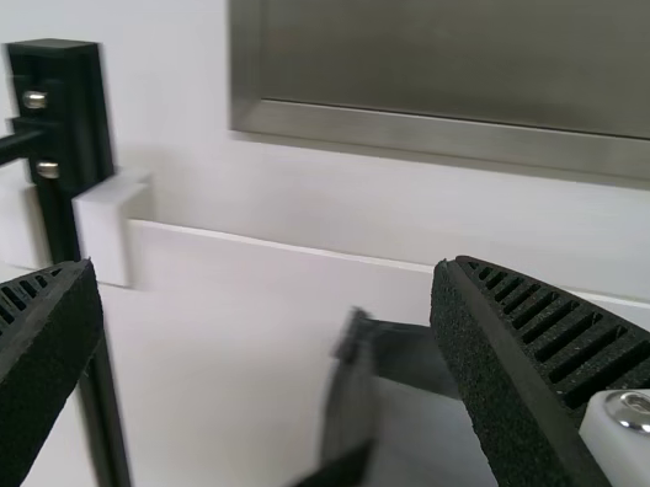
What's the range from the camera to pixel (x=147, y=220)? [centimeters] Close to 31.3 centimeters.
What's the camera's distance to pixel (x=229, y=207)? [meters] Approximately 0.477 meters.
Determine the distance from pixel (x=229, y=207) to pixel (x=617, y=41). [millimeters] About 347 millimeters.
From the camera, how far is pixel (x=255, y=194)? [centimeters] Looks like 46.8 centimeters.
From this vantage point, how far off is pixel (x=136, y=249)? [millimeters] Pixel (x=136, y=249) sits about 318 millimeters away.
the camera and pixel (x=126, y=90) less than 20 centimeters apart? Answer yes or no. No.
